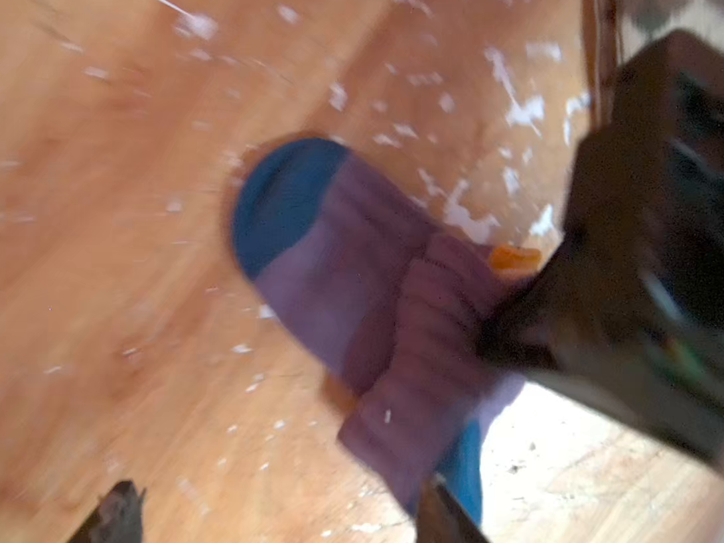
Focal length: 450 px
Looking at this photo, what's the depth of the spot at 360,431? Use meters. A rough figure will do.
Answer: 0.18 m from the camera.
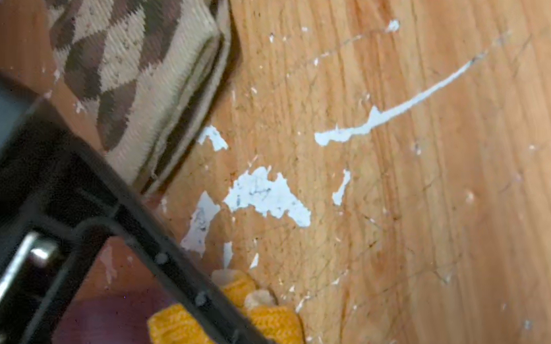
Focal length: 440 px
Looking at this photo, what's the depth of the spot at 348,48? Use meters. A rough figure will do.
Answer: 0.14 m from the camera.
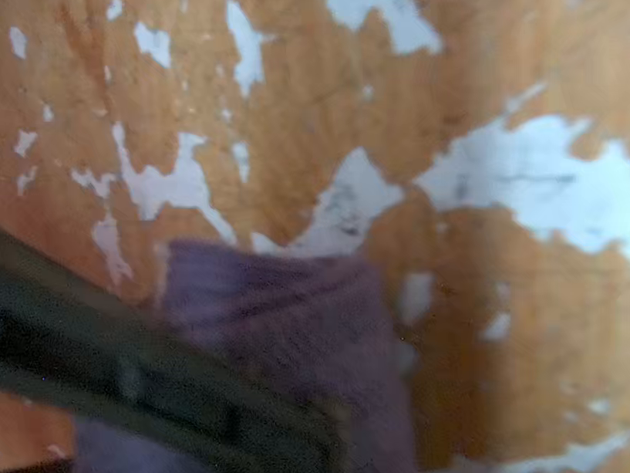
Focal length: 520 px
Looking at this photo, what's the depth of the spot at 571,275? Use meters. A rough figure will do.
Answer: 0.08 m from the camera.
